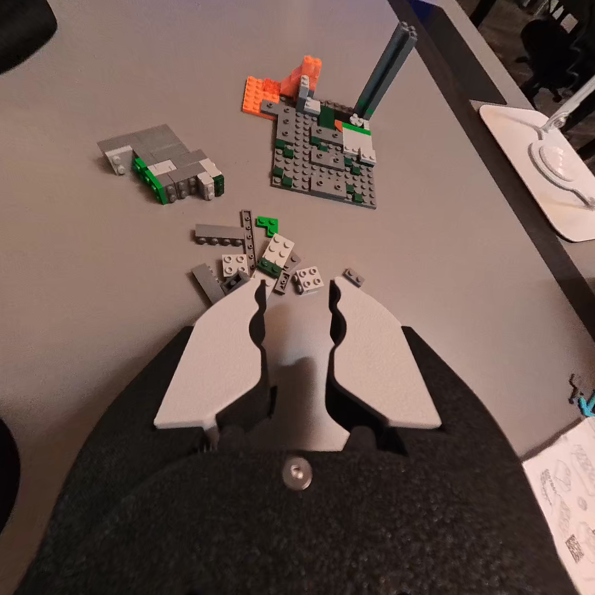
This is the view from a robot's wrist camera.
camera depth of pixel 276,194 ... 20.6 centimeters
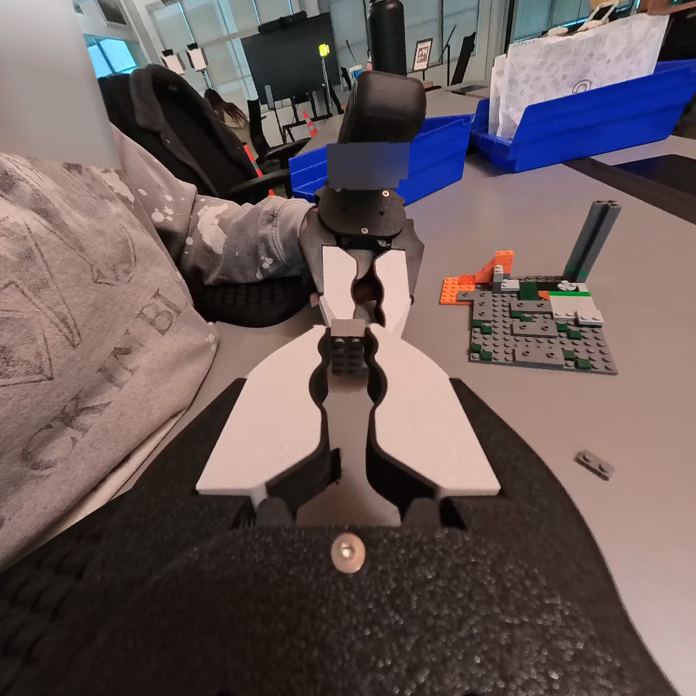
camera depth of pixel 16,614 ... 15.4 centimeters
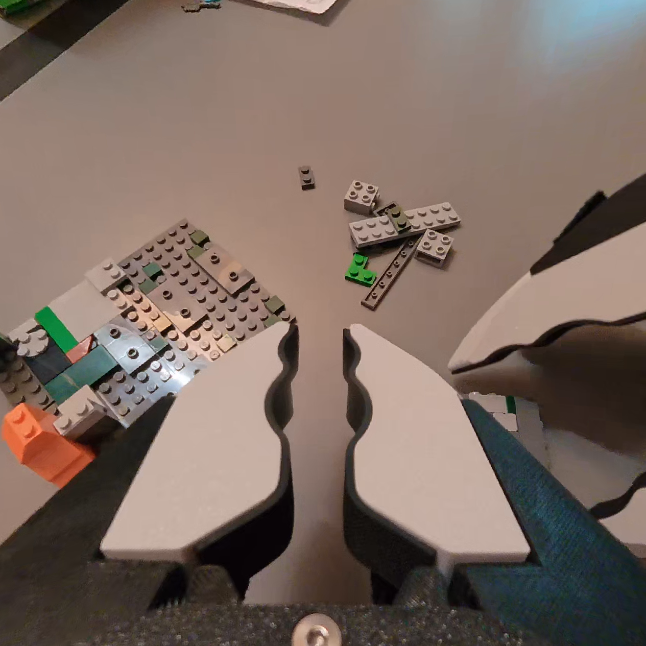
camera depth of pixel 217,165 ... 27.6 centimeters
